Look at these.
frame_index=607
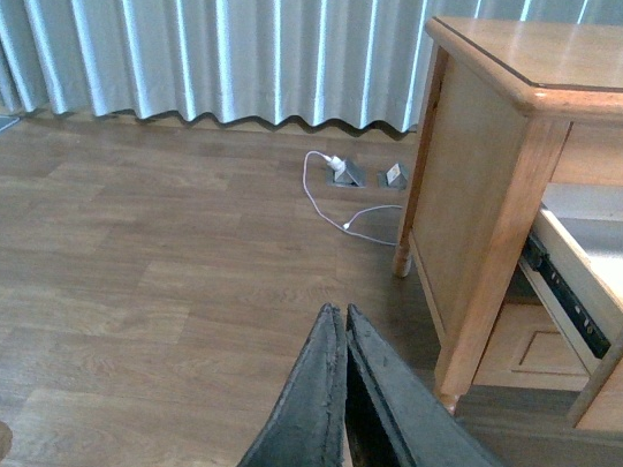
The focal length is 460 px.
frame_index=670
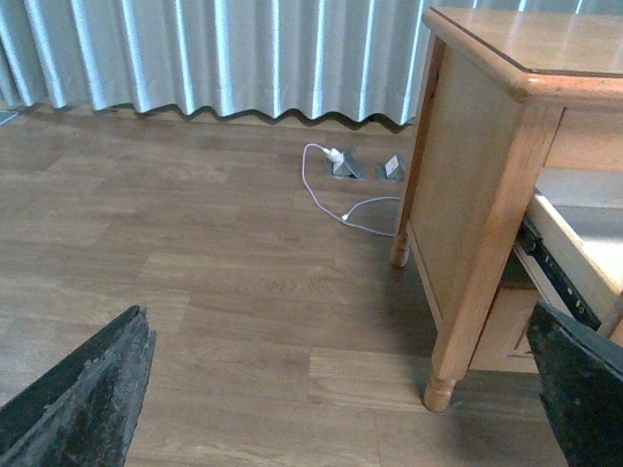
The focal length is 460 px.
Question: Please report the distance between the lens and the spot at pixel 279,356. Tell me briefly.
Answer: 0.81 metres, roughly.

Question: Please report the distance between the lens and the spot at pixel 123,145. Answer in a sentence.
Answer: The depth is 1.54 metres.

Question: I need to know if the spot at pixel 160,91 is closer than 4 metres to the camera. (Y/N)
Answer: Y

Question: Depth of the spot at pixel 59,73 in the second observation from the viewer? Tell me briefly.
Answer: About 1.68 metres.

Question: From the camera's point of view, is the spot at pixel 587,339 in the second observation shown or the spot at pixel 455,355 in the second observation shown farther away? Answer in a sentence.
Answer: The spot at pixel 455,355 in the second observation shown is farther.

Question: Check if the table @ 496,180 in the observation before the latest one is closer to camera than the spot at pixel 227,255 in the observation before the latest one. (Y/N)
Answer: Y

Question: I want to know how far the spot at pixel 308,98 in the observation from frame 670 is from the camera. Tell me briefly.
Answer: Roughly 1.73 metres from the viewpoint.

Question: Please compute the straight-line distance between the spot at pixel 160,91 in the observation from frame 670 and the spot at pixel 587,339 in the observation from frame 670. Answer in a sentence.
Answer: It's about 1.84 metres.

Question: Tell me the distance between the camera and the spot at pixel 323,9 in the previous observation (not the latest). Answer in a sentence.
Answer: It's about 1.53 metres away.

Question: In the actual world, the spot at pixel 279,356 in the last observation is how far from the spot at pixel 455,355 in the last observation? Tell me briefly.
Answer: Estimated: 0.31 metres.

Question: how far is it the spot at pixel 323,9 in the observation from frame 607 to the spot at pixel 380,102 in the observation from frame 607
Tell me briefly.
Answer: Roughly 0.42 metres.

